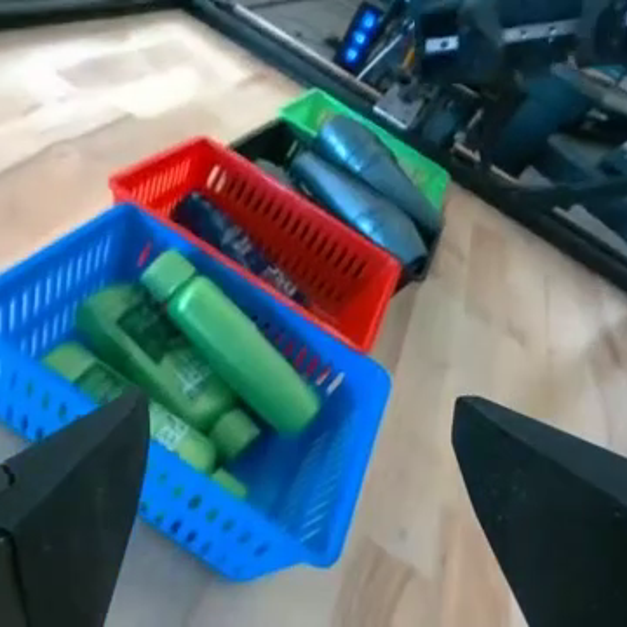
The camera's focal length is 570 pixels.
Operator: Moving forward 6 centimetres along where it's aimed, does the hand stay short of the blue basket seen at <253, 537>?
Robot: yes
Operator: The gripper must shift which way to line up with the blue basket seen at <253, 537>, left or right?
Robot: left
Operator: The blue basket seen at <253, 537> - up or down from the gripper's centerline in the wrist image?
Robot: down
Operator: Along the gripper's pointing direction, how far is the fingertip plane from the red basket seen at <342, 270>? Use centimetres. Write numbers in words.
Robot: thirty-six centimetres
